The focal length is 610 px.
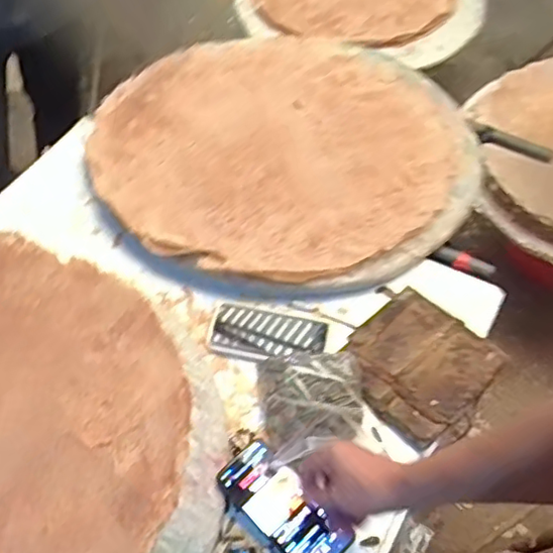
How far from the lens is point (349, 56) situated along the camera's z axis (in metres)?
1.203

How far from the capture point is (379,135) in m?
1.061

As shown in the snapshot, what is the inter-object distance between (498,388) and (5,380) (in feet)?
3.947

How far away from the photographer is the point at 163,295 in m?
0.896

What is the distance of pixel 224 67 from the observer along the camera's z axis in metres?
1.161

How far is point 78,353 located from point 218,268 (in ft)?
0.735

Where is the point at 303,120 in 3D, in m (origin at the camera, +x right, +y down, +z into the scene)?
(0.047, -0.276, 1.100)

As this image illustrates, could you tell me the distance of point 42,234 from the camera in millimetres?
1062

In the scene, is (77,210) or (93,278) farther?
(77,210)

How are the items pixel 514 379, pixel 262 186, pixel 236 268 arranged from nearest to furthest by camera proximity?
1. pixel 236 268
2. pixel 262 186
3. pixel 514 379

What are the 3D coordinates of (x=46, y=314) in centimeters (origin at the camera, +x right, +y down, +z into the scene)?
(-31.9, 5.3, 84.0)

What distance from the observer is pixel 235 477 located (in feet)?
2.324

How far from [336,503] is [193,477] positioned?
199 mm

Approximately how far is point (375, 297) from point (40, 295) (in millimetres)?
479

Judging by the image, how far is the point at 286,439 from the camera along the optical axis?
74.6 centimetres

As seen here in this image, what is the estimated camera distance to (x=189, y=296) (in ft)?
2.930

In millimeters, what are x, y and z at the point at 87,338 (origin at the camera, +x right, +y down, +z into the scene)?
(-257, 84, 822)

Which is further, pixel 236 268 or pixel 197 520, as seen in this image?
pixel 236 268

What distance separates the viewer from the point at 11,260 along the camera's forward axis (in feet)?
2.939

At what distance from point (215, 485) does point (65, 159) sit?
669 millimetres

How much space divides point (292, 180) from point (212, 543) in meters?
0.568

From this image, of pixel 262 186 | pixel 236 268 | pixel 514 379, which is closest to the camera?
pixel 236 268
